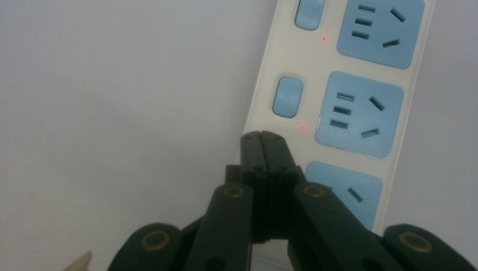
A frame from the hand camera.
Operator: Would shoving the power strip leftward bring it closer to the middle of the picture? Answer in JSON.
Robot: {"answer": "yes"}
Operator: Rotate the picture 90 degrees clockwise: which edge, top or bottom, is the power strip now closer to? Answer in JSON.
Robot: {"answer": "bottom"}
